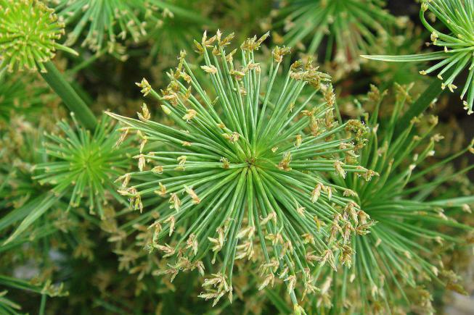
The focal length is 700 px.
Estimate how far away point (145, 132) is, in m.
0.345
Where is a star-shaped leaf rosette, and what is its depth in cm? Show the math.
Pixel: (246, 169)
Endpoints: (202, 38), (296, 305)
Apparent size = sqrt((296 - 202)**2 + (305 - 38)**2) = 283 px
Actual size ~ 14.0 cm
Distance = focal length * actual size / apparent size = 700 * 14.0 / 283 = 34.6 cm
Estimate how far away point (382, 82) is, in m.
0.511
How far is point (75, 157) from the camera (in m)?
0.398
